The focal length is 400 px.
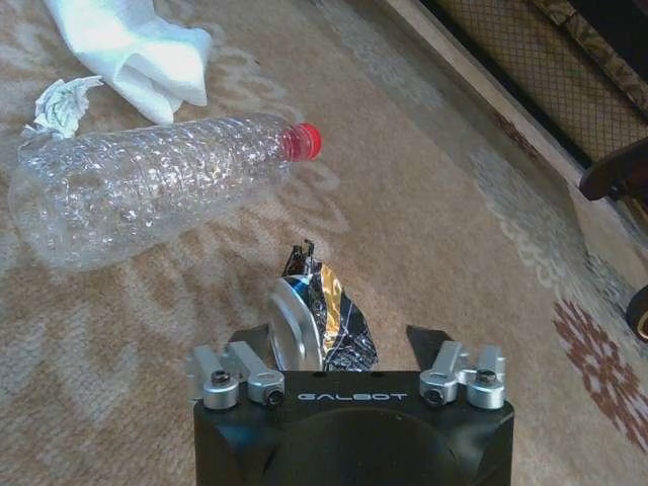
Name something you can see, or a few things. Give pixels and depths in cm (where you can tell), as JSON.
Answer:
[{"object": "crushed foil scrap", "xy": [323, 323], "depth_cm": 21.3}, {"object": "clear plastic bottle", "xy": [151, 186]}]

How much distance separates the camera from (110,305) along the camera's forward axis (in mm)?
212

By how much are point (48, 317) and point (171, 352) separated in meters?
0.06

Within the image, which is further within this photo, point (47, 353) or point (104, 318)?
point (104, 318)

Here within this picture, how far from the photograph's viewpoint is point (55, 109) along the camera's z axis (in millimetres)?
244

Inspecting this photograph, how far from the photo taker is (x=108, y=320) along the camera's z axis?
20.7 cm

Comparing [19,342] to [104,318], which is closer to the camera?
[19,342]

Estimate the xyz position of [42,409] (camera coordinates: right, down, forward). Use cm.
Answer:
(-11.8, 7.0, 16.8)

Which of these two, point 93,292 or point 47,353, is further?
point 93,292

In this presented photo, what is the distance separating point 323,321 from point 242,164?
0.12 m

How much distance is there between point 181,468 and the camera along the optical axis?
187mm

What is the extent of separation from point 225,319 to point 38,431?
0.346 feet

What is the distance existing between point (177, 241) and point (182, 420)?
112 millimetres

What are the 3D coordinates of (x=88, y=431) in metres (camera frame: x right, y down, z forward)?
(-0.102, 0.082, 0.174)

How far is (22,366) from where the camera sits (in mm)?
175

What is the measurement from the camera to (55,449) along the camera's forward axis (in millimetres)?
163

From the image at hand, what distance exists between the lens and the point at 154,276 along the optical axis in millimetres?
235

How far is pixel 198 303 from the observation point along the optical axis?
0.793 ft
